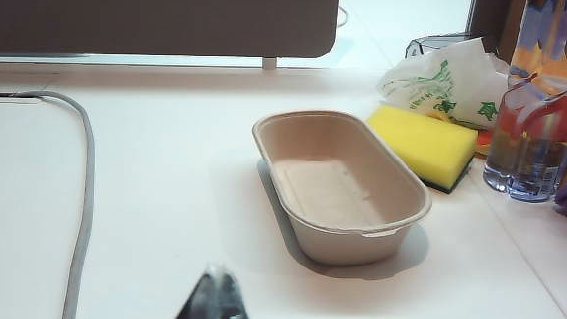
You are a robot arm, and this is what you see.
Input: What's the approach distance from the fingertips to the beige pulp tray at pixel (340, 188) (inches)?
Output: 9.8 inches.
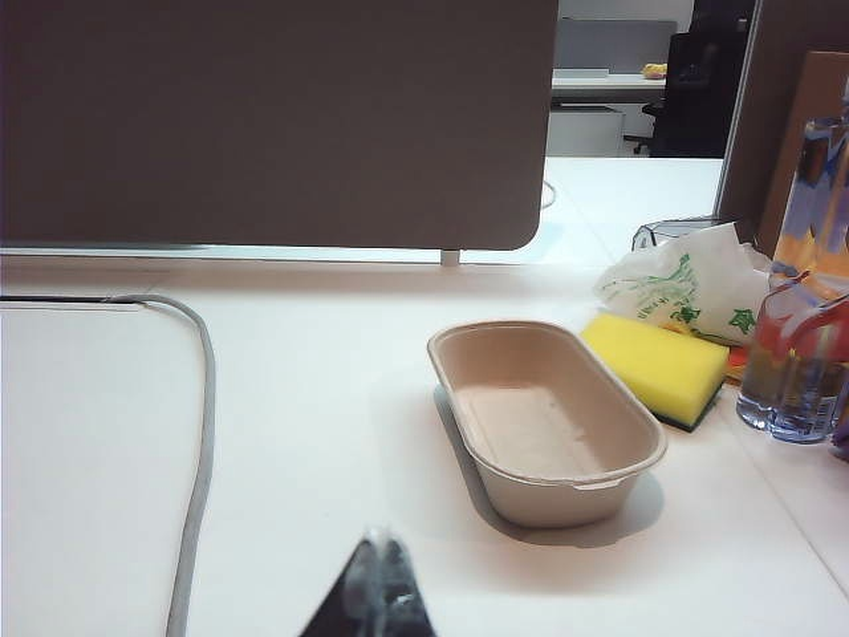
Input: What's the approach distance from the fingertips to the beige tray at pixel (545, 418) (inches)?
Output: 10.1 inches.
